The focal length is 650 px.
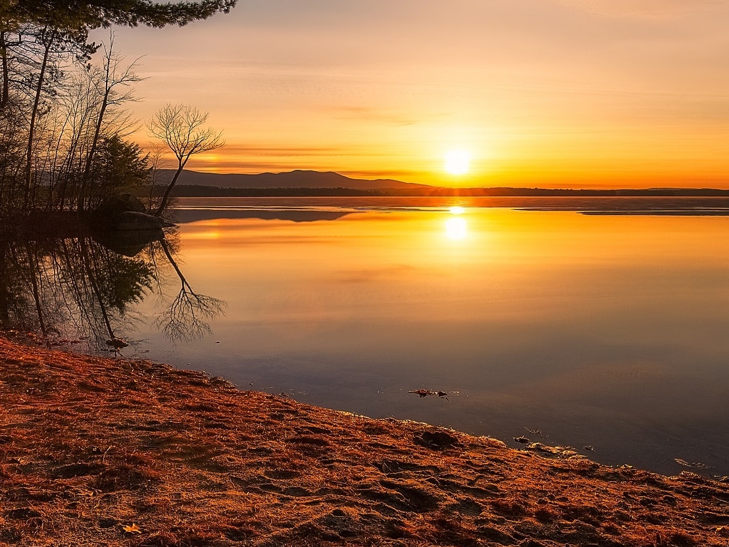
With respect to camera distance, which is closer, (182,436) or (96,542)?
(96,542)

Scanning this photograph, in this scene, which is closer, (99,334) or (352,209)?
(99,334)

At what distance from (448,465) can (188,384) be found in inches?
128

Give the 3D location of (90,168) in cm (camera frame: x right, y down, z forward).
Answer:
(-1333, -507, 3030)

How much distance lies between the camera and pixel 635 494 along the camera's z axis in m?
4.56

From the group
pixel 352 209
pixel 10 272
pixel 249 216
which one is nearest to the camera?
pixel 10 272

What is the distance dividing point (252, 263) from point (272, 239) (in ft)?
27.2

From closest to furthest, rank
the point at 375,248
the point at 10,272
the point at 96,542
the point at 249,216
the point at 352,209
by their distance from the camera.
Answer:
the point at 96,542 → the point at 10,272 → the point at 375,248 → the point at 249,216 → the point at 352,209

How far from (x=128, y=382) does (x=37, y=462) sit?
262cm

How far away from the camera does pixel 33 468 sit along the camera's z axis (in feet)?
12.9

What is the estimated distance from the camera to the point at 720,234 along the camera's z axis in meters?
28.7

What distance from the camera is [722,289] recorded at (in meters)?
14.3

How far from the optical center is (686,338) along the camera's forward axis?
9.95m

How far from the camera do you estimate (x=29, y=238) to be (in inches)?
961

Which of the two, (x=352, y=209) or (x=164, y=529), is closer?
(x=164, y=529)

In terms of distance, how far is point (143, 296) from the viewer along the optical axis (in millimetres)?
12940

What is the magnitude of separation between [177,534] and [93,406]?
2.67 m

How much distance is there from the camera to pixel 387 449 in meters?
5.06

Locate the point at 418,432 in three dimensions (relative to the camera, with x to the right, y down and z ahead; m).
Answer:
(0.44, 1.35, 5.70)

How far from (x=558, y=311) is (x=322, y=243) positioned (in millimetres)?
13643

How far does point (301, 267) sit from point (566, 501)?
13.5m

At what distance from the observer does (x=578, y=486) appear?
15.1ft

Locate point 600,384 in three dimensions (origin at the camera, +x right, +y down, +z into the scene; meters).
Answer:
(2.57, 1.22, 7.56)
